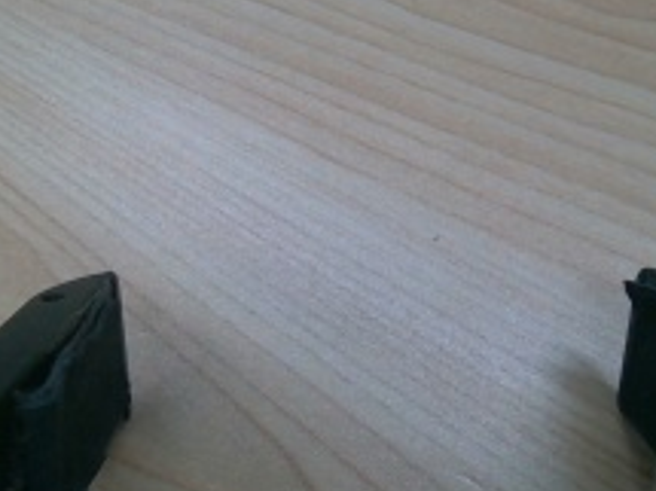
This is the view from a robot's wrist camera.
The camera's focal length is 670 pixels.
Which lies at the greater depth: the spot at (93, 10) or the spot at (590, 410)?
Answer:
the spot at (93, 10)
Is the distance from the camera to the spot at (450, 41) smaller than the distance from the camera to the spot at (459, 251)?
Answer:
no
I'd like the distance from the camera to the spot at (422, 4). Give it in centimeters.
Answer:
15.4 centimetres
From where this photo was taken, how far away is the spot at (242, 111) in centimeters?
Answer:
13.9 centimetres
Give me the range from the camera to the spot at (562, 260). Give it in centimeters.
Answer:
12.2 centimetres
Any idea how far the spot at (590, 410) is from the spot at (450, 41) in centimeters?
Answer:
8.4 centimetres
